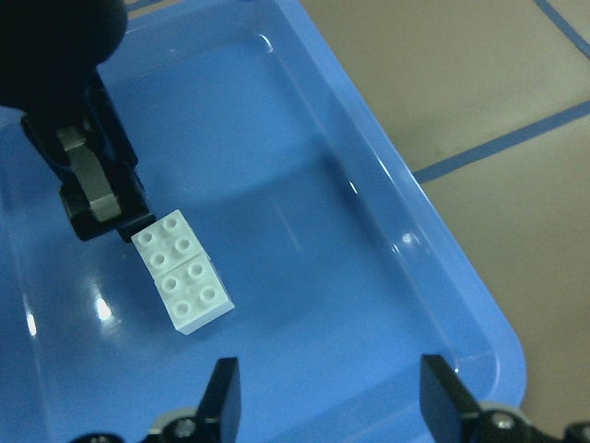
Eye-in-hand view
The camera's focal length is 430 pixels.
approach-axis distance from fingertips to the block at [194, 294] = 79 millimetres
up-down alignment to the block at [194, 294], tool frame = 9 millimetres up
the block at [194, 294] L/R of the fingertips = left
